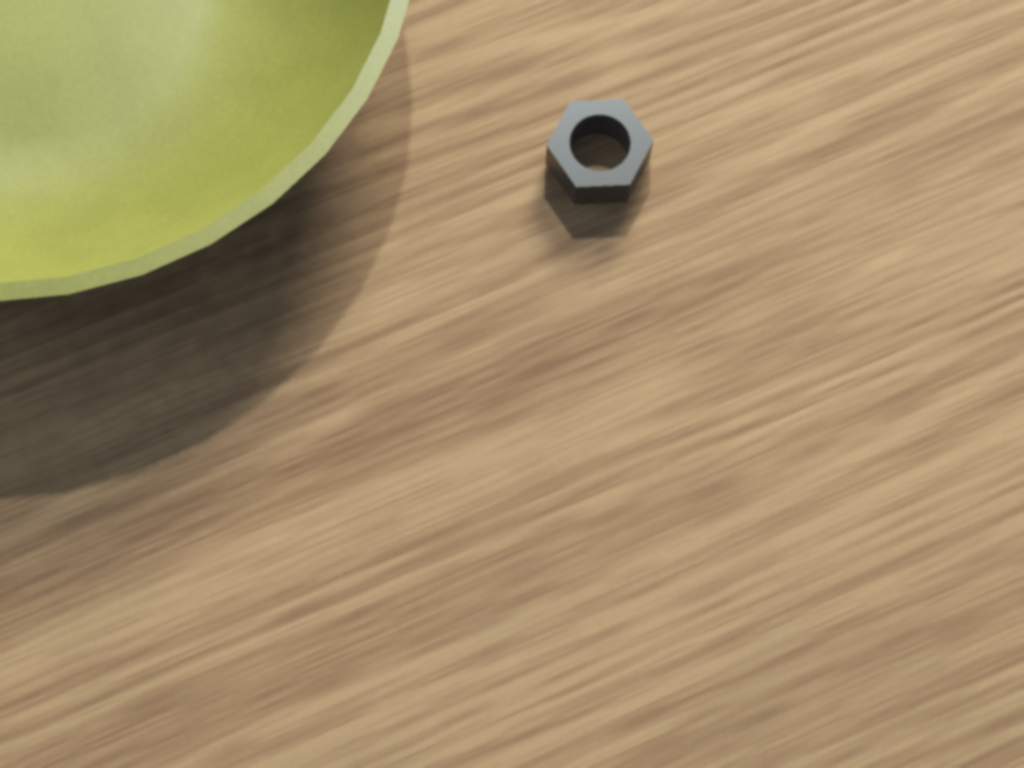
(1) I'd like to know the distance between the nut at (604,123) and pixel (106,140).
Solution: 8.7 centimeters
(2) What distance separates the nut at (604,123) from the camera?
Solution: 38.2 centimeters
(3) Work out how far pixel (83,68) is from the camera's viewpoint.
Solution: 38.4 centimeters
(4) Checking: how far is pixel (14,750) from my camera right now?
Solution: 35.3 centimeters
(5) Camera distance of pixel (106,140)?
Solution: 38.1 centimeters
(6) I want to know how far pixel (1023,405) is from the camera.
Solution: 37.3 centimeters
